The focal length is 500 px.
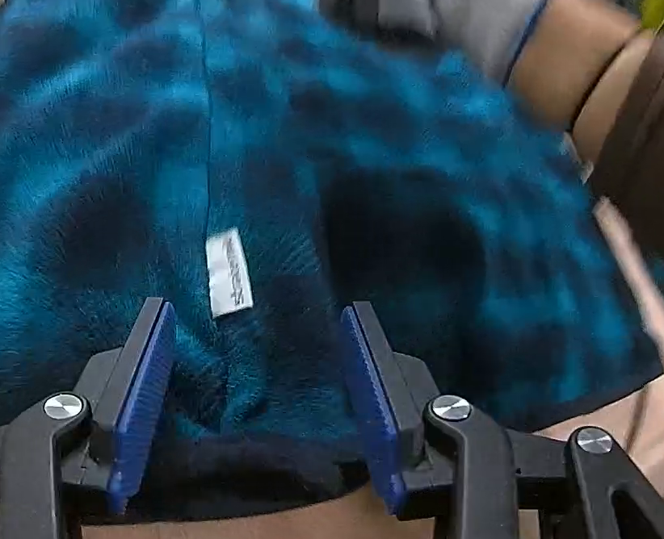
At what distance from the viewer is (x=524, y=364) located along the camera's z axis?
0.216 meters

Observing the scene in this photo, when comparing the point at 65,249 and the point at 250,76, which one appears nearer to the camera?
the point at 65,249

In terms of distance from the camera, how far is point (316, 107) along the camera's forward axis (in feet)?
0.725

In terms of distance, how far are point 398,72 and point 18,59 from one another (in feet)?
0.684

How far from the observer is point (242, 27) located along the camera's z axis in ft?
0.730

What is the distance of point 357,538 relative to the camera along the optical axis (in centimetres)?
15.9

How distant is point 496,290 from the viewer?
0.225 metres

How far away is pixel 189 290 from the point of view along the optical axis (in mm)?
148

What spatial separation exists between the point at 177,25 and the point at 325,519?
213 millimetres

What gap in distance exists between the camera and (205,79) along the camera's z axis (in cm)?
19.1

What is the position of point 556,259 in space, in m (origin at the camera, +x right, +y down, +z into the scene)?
(0.130, -0.002, 0.268)

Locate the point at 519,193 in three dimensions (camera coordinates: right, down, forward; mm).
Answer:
(113, -41, 280)

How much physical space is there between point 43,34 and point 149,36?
0.156 feet

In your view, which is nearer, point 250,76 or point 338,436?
point 338,436

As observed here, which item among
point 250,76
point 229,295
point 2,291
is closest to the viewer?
point 2,291

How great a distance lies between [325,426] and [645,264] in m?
0.343

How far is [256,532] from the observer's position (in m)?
0.145

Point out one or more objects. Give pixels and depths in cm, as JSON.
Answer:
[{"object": "small white label", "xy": [227, 273], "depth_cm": 15.6}, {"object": "teal plaid fleece garment", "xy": [172, 128], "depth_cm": 16.8}]
